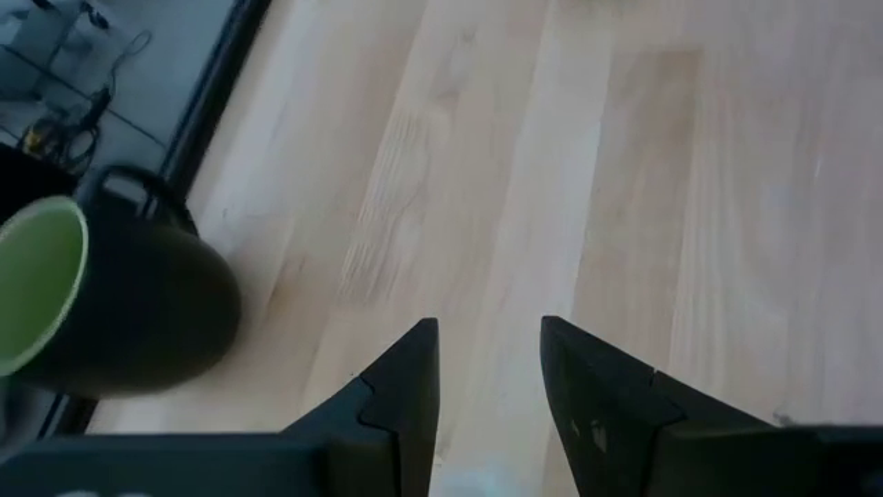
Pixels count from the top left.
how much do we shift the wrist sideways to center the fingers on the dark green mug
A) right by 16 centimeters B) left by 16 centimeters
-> B) left by 16 centimeters
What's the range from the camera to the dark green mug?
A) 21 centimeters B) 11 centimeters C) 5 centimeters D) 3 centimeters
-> A) 21 centimeters
